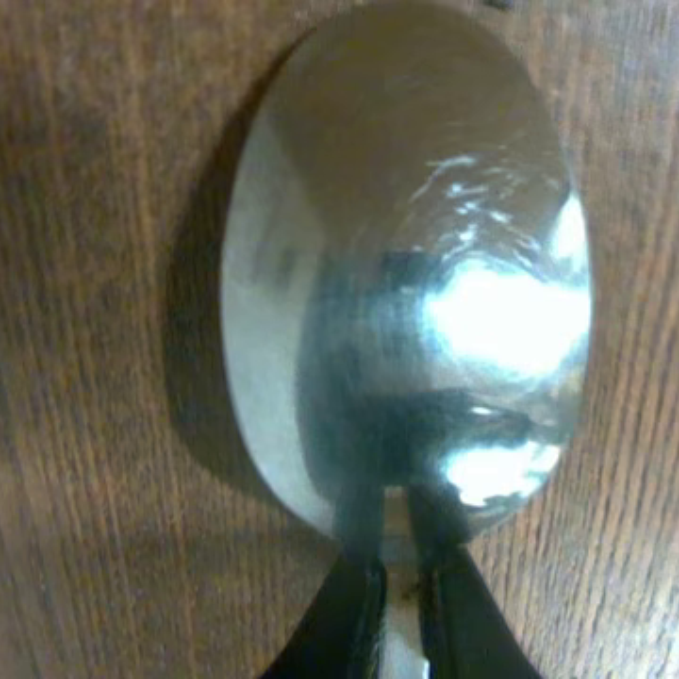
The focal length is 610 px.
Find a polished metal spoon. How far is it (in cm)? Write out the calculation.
Position in the image: (410, 281)
Edges: (225, 339), (587, 339)
Size in pixels = 587 − 225 = 362 px
Real size ≈ 4.5 cm
Distance from the camera = focal length × real size ÷ size in pixels = 610 × 4.5 ÷ 362 = 7.6 cm
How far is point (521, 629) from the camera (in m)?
0.102
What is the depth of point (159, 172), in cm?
7.3
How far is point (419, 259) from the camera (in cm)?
7.2
